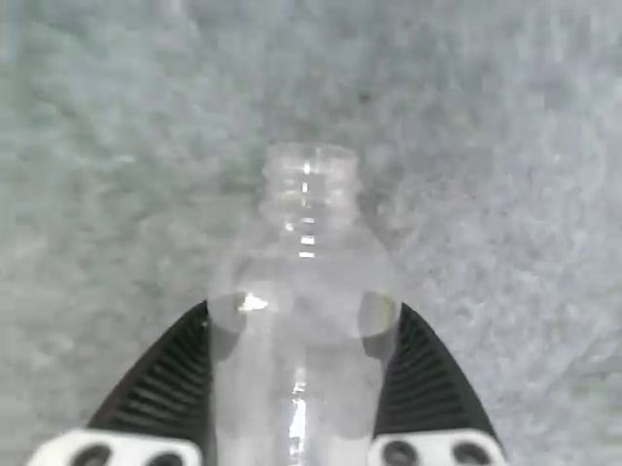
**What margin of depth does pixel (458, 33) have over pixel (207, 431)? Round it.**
roughly 0.07m

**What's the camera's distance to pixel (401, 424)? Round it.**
roughly 0.08m

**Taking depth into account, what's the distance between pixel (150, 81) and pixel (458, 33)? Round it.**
roughly 0.10m

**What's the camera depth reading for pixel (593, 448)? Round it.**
roughly 0.20m

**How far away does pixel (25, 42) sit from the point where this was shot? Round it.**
roughly 0.13m

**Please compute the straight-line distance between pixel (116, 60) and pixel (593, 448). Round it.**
roughly 0.25m

